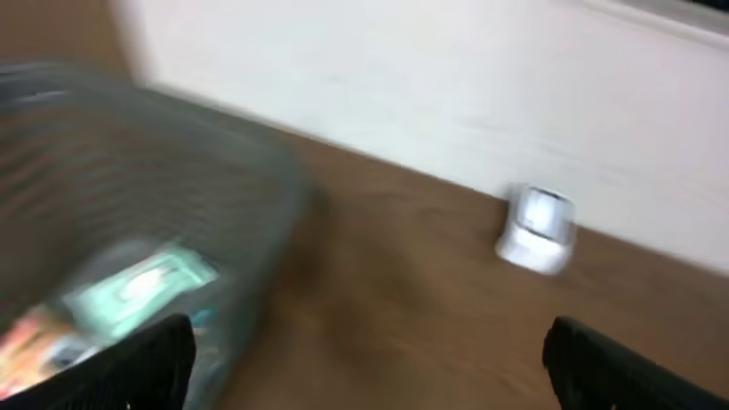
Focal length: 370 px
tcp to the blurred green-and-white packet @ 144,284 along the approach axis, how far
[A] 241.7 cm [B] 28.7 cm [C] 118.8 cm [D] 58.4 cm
[B]
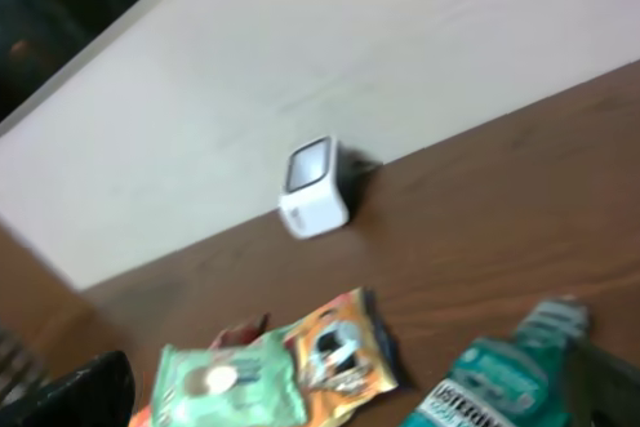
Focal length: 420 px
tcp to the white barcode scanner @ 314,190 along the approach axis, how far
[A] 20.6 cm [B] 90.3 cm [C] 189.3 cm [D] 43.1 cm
[D]
